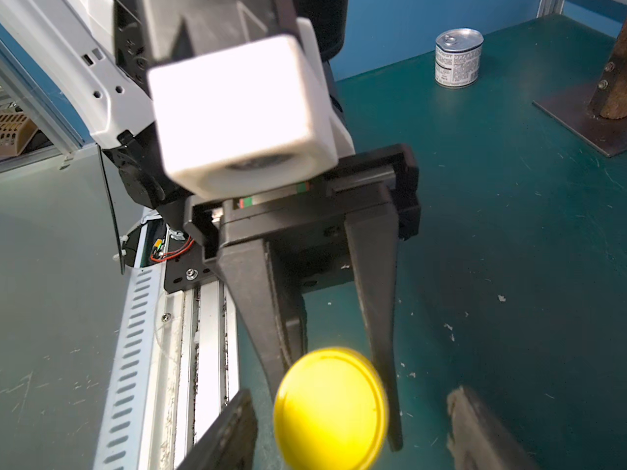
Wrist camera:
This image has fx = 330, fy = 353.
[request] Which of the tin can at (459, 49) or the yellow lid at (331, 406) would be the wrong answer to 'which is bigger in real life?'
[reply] the yellow lid
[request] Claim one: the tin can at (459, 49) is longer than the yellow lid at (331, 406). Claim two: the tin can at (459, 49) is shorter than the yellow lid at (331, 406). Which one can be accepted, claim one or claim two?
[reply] claim one
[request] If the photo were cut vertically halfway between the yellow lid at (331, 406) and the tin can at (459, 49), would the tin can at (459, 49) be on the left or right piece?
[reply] right
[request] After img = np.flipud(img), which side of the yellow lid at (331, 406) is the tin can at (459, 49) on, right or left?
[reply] right
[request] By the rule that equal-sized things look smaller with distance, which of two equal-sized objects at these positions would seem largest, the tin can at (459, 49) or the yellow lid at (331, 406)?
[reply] the yellow lid
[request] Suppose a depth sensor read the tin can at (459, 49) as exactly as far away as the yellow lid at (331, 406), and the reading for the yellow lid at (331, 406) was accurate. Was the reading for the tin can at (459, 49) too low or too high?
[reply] too low
